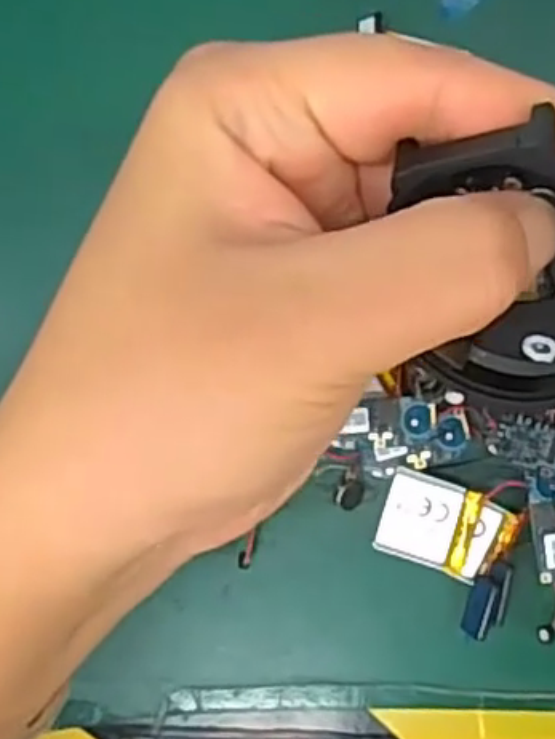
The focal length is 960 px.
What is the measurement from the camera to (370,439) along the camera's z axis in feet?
0.770

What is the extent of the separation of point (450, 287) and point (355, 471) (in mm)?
111

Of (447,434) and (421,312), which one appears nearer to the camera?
(421,312)

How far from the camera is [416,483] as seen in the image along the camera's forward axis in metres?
0.232

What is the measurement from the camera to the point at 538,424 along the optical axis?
225 mm

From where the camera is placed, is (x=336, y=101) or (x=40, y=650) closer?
(x=336, y=101)

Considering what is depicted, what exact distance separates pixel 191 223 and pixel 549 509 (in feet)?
0.404

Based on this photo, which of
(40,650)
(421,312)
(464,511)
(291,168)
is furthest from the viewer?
(464,511)

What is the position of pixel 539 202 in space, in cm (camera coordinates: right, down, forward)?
(4.2, -2.7, 15.2)

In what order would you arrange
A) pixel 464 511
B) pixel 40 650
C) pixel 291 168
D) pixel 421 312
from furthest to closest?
pixel 464 511
pixel 40 650
pixel 291 168
pixel 421 312

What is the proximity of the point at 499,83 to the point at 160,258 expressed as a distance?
2.41 inches

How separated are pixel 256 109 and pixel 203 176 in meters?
0.014

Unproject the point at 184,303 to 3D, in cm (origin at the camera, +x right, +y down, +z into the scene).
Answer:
(-1.4, -1.0, 14.8)

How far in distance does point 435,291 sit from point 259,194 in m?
0.036

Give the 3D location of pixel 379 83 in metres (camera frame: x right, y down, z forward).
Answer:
(0.017, -0.047, 0.154)

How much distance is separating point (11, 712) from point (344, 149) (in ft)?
0.444

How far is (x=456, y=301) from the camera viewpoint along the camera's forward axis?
13.8 cm

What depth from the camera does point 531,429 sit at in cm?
22.5

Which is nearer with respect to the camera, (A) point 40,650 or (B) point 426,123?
(B) point 426,123

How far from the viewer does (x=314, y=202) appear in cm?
16.6

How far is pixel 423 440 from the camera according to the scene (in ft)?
0.771

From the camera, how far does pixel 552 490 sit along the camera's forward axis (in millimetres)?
229

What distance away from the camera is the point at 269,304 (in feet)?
0.466
